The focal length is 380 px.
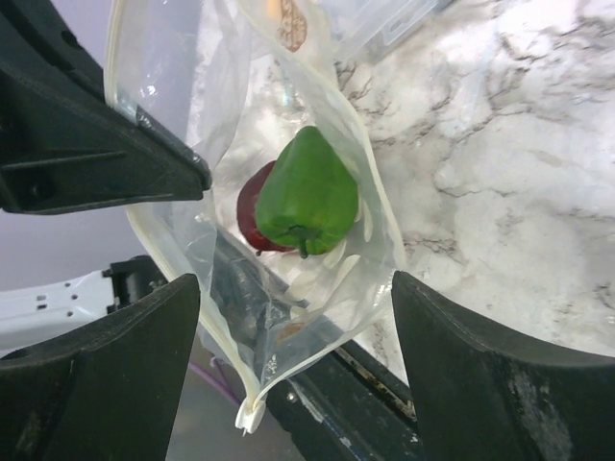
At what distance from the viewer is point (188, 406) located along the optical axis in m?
0.65

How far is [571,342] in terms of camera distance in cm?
19.9

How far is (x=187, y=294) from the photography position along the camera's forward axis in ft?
0.43

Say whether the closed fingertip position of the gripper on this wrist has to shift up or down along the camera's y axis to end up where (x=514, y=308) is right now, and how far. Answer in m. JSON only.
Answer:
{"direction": "down", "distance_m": 0.026}

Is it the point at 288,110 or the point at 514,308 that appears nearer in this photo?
the point at 514,308

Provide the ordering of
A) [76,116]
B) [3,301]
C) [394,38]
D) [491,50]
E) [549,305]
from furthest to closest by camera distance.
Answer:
1. [3,301]
2. [394,38]
3. [491,50]
4. [549,305]
5. [76,116]

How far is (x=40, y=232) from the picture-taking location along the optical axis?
0.62m

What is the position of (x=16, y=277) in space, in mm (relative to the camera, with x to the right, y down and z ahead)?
(-488, 74, 620)

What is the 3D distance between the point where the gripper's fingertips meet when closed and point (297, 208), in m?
0.12

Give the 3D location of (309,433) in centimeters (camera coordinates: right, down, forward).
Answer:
(0.0, 20.3, 37.8)

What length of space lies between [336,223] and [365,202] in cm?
3.1

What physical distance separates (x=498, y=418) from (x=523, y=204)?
184mm

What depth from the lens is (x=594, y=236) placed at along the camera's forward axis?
19.1 cm

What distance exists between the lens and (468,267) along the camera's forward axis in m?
0.24

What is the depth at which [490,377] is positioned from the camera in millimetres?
68

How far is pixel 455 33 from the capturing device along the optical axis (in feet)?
0.82

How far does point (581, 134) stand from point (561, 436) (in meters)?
0.19

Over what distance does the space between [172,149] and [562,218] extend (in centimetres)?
20.2

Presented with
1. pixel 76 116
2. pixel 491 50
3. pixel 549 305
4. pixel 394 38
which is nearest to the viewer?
pixel 76 116

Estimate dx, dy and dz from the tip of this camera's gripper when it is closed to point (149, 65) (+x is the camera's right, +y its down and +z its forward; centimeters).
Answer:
(-6.2, -9.1, 1.0)

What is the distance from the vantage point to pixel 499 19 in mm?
227

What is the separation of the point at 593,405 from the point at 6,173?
0.651 feet

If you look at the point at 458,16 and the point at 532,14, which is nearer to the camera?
the point at 532,14

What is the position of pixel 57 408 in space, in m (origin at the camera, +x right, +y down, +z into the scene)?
(-0.044, 0.030, 0.065)

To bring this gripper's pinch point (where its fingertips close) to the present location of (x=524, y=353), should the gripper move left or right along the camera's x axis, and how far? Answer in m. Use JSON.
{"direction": "right", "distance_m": 0.046}

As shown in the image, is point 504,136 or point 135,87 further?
point 504,136

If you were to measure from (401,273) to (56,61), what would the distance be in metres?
0.16
